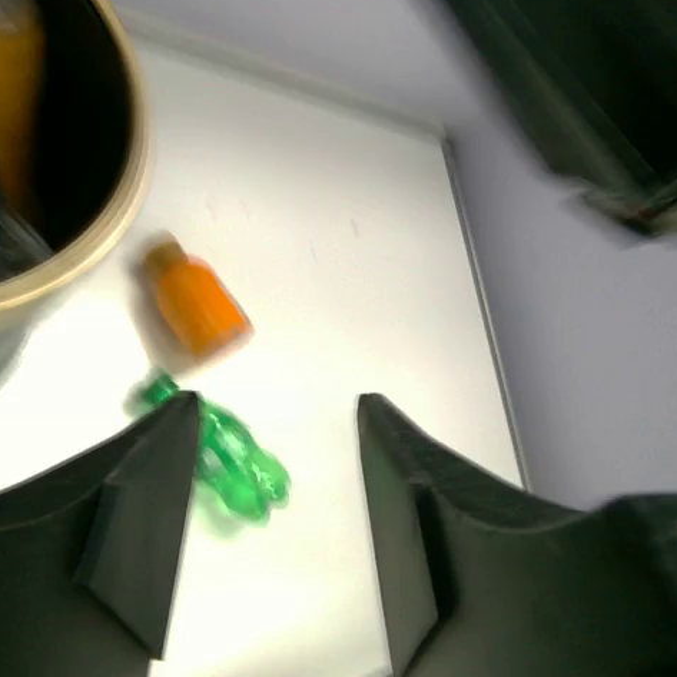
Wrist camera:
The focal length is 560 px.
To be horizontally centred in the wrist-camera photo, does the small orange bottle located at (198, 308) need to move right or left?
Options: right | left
right

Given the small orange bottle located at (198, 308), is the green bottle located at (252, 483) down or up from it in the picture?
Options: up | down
down

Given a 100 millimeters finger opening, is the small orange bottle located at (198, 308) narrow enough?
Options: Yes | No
Yes

